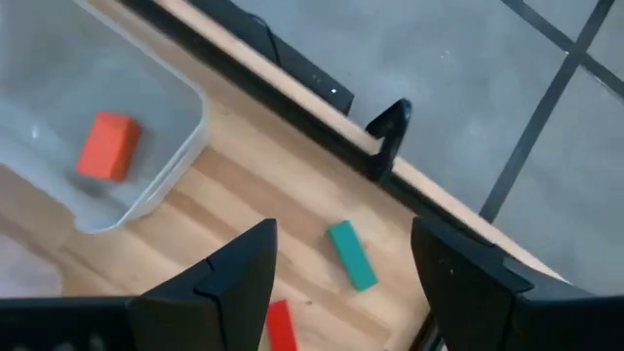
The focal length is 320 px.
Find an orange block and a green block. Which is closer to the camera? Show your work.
Orange block: pixel (115, 131), depth ≈ 28.8 cm
Green block: pixel (345, 240), depth ≈ 33.0 cm
Comparison: 28.8 < 33.0
Closer: orange block
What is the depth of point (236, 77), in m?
0.331
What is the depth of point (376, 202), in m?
0.354
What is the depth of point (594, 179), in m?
1.438
